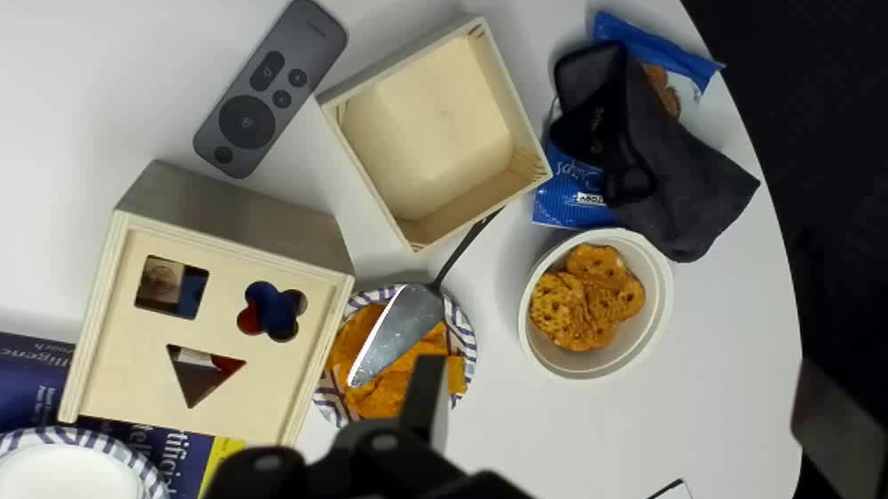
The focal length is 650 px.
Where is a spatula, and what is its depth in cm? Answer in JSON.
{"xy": [397, 338], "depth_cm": 56.3}
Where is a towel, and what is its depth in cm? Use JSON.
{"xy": [686, 173], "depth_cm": 54.4}
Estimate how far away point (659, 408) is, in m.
0.727
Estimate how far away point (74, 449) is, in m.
0.495
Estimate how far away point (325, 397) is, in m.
0.572
